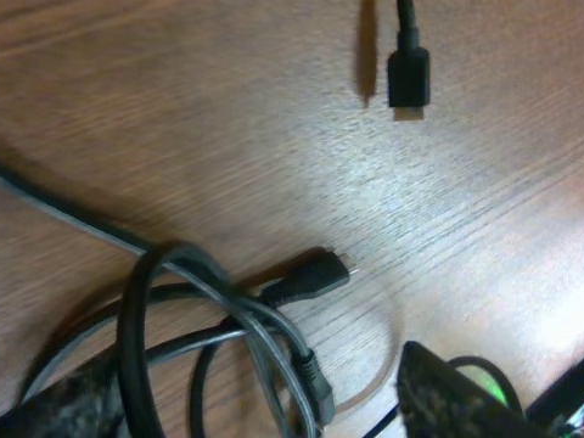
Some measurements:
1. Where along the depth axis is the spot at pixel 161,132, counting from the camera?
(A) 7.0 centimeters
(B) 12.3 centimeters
(B)
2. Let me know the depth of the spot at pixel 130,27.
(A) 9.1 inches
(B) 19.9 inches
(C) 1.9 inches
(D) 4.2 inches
(D)
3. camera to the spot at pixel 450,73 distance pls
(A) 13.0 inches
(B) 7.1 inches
(B)
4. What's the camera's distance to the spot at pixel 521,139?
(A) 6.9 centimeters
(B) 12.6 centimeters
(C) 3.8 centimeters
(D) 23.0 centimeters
(D)
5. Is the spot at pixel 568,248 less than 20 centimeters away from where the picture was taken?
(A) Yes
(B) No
(B)
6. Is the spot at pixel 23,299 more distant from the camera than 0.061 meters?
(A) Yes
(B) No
(A)
